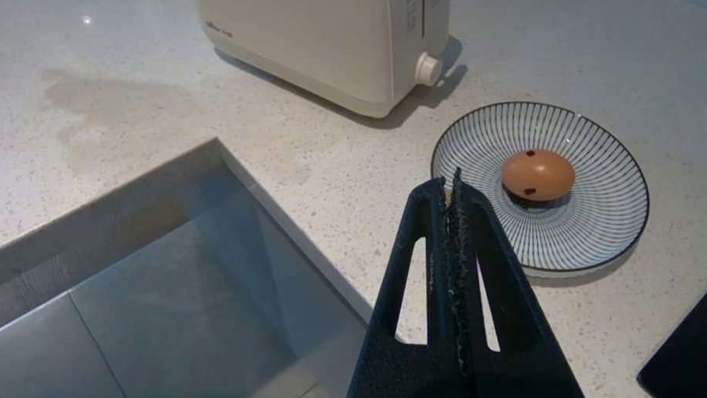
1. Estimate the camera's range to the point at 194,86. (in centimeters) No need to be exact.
52 centimeters
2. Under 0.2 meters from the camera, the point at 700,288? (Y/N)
N
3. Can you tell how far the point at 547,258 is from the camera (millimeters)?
375 millimeters
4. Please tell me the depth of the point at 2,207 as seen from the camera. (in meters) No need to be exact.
0.44 meters
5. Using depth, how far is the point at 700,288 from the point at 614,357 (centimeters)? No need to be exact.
10 centimeters
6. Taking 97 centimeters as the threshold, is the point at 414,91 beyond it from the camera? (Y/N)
N
